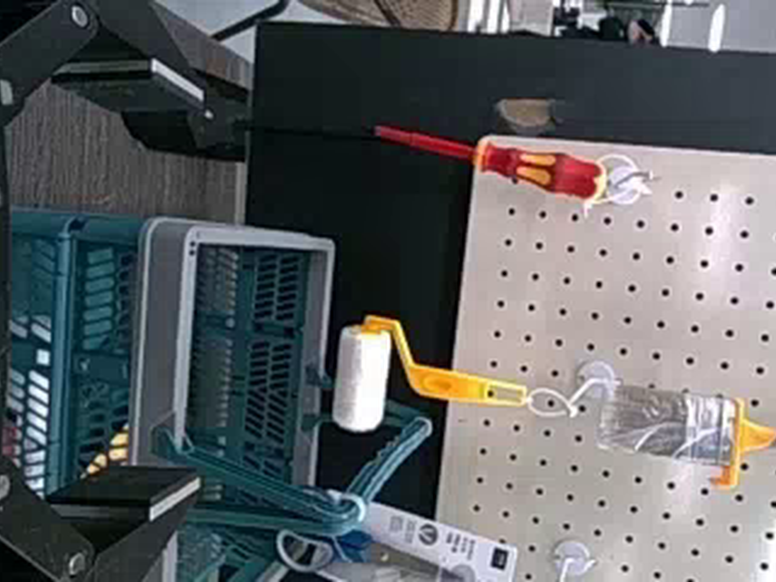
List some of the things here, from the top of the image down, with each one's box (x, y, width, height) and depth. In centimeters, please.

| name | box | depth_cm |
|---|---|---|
| red screwdriver | [376, 126, 233, 75] | 38.9 |
| yellow paint roller | [332, 315, 197, 117] | 42.4 |
| white hook | [526, 361, 95, 56] | 48.0 |

